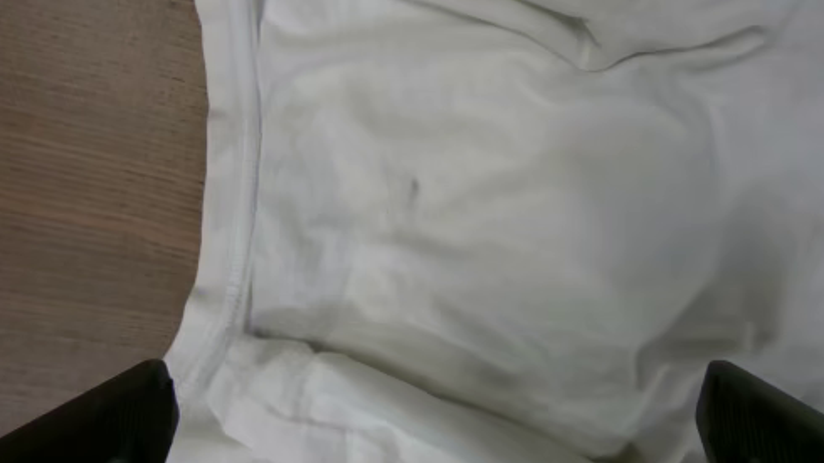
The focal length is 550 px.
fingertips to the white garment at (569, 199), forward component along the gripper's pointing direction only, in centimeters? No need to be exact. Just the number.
14
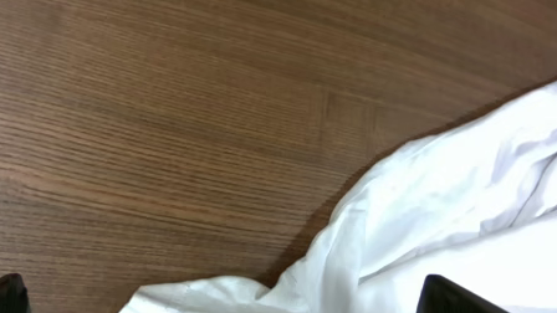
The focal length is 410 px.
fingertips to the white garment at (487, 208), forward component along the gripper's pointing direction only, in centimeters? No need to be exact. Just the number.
16
